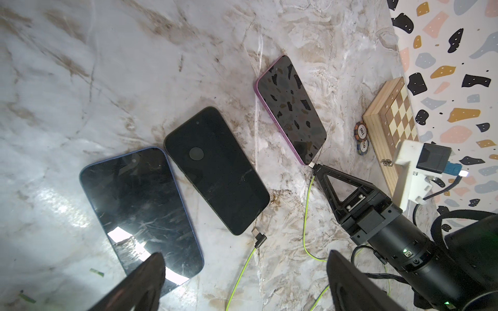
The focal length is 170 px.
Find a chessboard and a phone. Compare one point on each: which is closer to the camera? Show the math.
Chessboard: pixel (388, 115), depth ≈ 34.4 cm
Phone: pixel (279, 87), depth ≈ 23.8 cm
Compare the depths: 23.8 < 34.4
Answer: phone
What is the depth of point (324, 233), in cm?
32.2
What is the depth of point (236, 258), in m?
0.235
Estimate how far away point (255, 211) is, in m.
0.236
